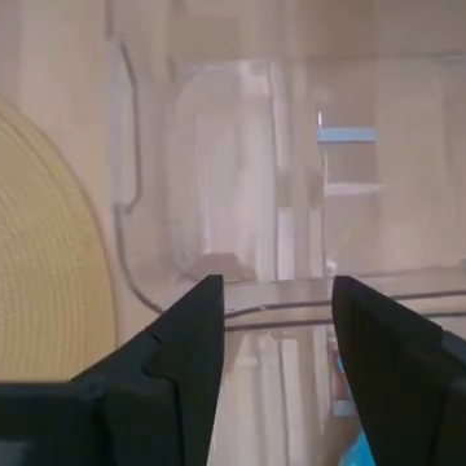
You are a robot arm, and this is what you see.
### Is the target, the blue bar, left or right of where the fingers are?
I'm going with right.

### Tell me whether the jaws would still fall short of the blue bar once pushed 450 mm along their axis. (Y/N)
N

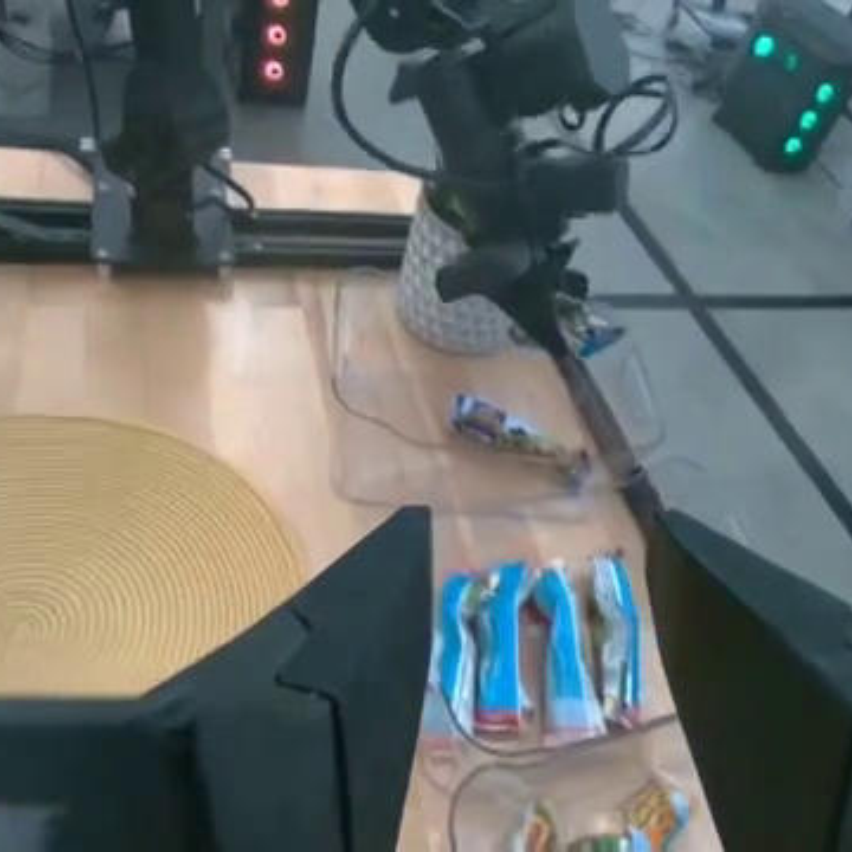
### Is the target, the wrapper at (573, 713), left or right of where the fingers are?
I'm going with right.

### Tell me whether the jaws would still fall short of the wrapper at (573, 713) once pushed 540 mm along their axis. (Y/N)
N

